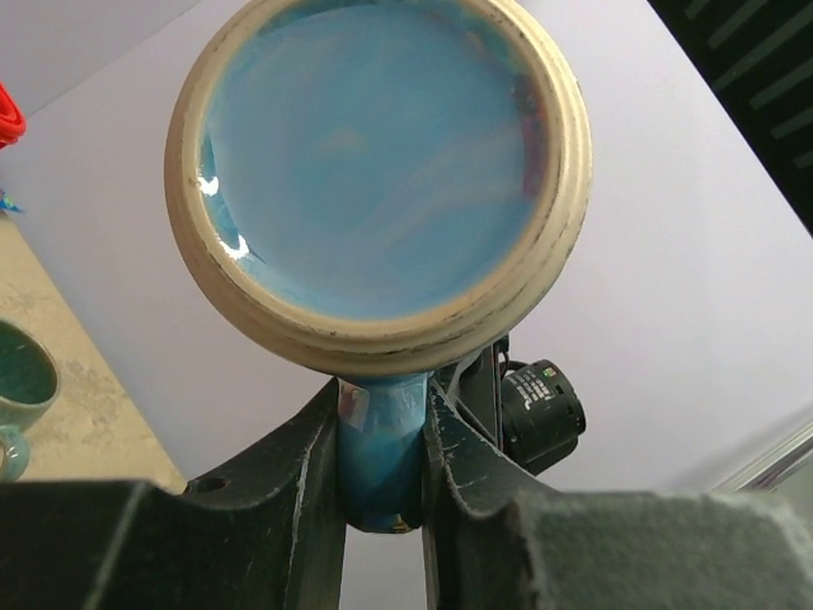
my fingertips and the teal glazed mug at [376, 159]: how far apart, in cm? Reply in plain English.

It's 7.5 cm.

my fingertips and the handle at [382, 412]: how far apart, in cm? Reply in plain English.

The gap is 4.3 cm.

